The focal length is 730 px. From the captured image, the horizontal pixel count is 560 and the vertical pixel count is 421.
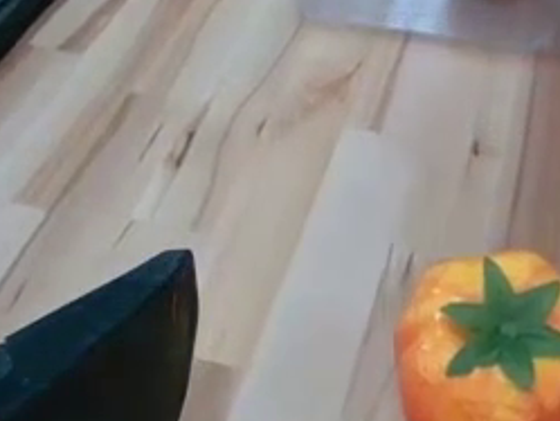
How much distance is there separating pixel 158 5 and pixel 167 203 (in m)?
0.172

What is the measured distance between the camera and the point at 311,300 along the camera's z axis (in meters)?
0.334

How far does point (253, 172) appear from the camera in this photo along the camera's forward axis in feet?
1.264

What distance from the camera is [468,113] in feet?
1.292

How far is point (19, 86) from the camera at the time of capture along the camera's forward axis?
1.477 ft

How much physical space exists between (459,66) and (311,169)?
0.379ft

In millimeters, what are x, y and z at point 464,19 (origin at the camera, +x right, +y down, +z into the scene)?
(108, -112, 414)

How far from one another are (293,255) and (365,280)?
0.037m

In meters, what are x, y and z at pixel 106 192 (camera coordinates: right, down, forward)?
(-0.089, -0.010, 0.390)

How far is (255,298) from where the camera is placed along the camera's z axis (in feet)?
1.110

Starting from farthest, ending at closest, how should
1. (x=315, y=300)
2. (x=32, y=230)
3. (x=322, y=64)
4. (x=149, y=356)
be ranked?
(x=322, y=64)
(x=32, y=230)
(x=315, y=300)
(x=149, y=356)

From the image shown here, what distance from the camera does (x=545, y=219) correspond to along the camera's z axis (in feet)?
1.129

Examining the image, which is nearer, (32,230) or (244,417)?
(244,417)

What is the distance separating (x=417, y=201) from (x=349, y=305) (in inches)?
2.63

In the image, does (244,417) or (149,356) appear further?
(244,417)

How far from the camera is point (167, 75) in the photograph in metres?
0.441

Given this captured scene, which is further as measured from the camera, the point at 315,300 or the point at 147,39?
the point at 147,39

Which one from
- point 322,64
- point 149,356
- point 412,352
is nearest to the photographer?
point 149,356

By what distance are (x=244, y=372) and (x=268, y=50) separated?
0.211 meters

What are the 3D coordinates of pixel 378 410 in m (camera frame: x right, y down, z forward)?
(0.041, 0.081, 0.298)

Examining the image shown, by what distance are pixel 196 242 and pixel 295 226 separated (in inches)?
1.92

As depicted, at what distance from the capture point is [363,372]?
0.310m

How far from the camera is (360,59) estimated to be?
43.1 centimetres
